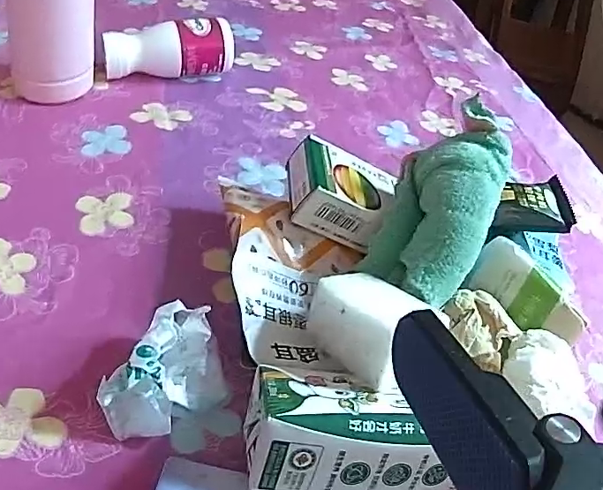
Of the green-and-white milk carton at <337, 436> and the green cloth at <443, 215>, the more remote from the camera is the green cloth.
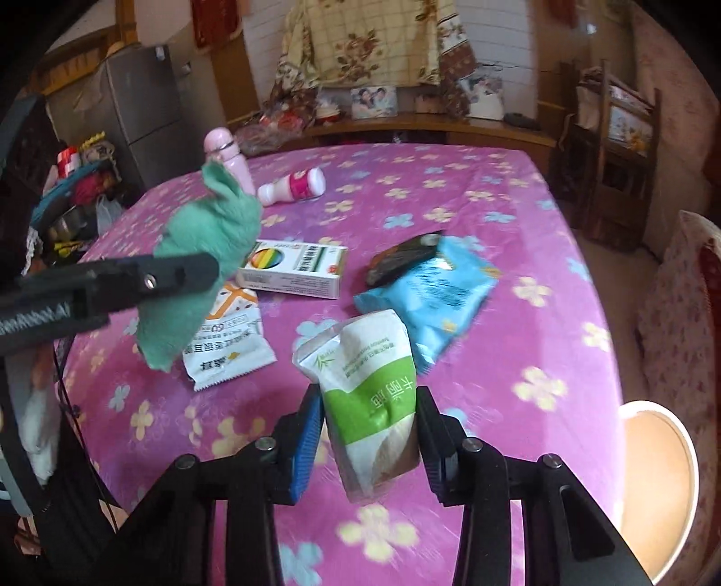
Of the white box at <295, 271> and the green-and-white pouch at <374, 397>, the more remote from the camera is the white box.
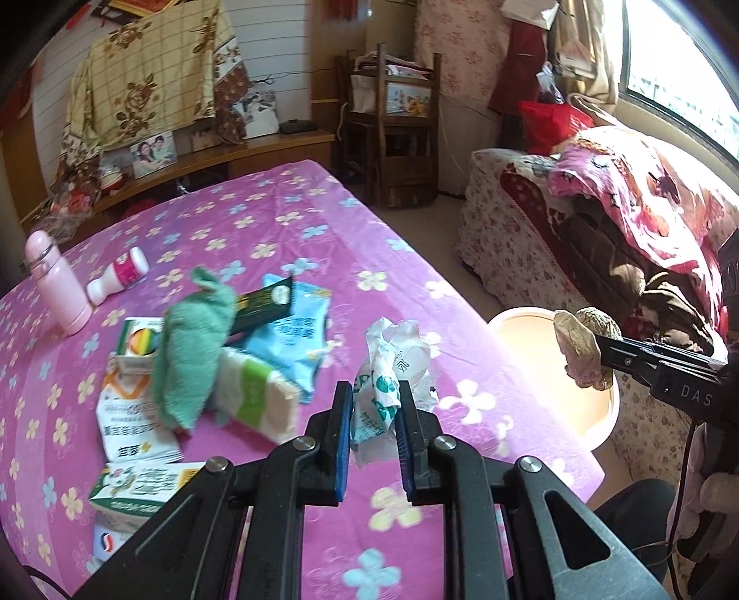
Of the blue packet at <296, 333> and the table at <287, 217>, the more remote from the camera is the table.
